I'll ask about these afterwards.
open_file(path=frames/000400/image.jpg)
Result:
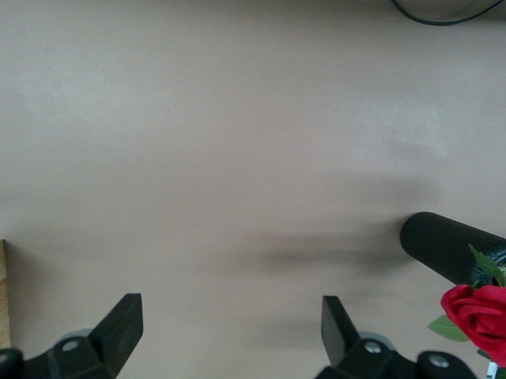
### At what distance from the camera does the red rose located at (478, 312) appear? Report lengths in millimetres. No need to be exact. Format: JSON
{"estimate_mm": 250}

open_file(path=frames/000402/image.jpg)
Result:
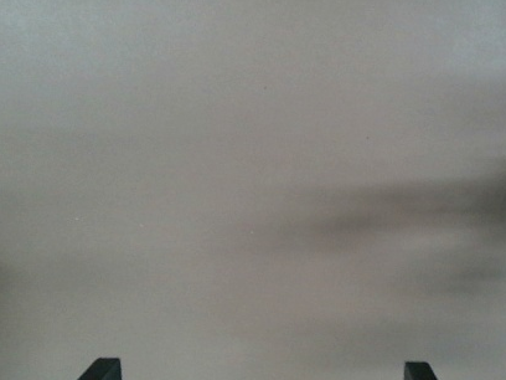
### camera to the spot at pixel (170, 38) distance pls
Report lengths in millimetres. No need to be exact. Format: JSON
{"estimate_mm": 542}

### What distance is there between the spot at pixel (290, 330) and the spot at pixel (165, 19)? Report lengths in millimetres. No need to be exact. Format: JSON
{"estimate_mm": 405}

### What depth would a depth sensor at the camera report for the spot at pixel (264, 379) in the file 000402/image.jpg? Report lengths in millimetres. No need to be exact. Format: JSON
{"estimate_mm": 637}

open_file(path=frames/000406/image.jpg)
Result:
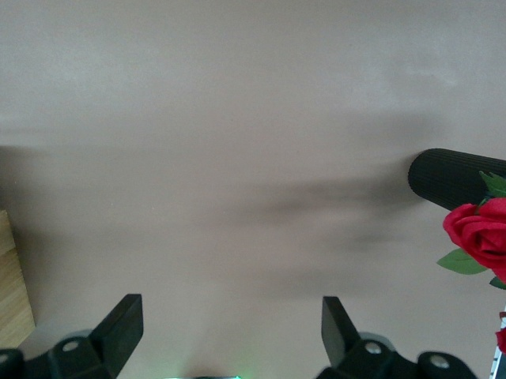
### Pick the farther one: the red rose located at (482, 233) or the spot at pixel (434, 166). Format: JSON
{"estimate": "spot at pixel (434, 166)"}

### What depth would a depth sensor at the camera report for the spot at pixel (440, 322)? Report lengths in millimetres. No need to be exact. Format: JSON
{"estimate_mm": 666}

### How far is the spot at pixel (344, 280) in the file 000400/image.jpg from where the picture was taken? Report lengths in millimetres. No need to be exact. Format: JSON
{"estimate_mm": 621}

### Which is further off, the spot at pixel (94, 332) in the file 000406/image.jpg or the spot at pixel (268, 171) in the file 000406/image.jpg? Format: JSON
{"estimate": "spot at pixel (268, 171) in the file 000406/image.jpg"}

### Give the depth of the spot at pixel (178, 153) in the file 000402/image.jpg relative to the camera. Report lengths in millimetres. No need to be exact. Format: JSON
{"estimate_mm": 572}

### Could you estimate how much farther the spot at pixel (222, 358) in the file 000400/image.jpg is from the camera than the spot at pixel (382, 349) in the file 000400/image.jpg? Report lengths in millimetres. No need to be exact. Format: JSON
{"estimate_mm": 529}

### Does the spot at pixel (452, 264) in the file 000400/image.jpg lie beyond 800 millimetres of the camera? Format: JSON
{"estimate": false}

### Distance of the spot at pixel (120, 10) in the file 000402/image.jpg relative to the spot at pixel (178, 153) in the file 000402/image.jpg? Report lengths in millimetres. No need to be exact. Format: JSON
{"estimate_mm": 167}

